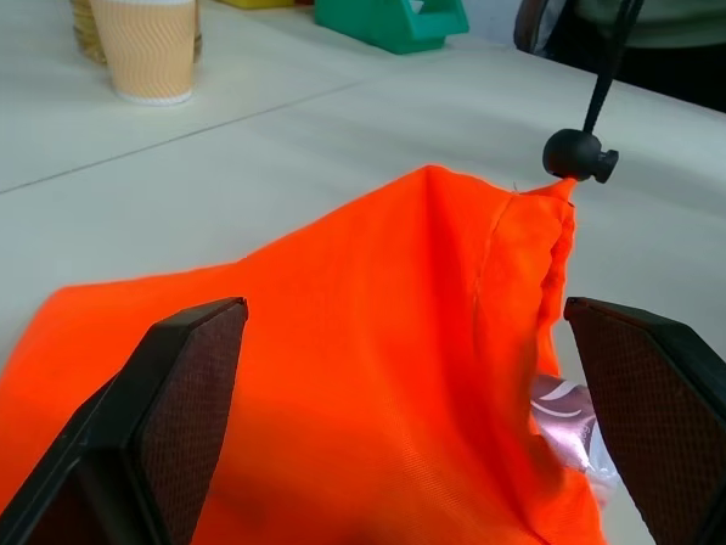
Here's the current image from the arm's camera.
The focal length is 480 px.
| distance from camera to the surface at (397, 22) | 54.0 centimetres |
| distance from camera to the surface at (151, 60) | 32.9 centimetres |
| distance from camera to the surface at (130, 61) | 32.6 centimetres |
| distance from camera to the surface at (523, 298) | 10.7 centimetres |
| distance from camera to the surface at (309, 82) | 43.7 centimetres |
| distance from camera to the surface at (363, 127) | 37.5 centimetres |
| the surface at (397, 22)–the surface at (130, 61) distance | 32.2 centimetres |
